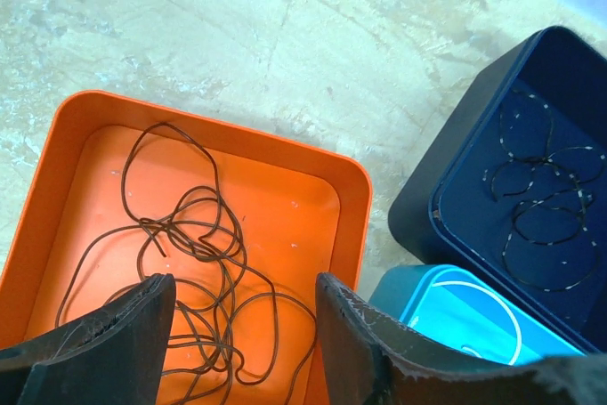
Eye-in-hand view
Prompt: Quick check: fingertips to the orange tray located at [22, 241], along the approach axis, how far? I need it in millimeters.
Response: The orange tray located at [22, 241] is 41 millimeters ahead.

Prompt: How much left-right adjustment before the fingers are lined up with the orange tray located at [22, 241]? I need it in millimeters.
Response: Looks like 117 millimeters to the left.

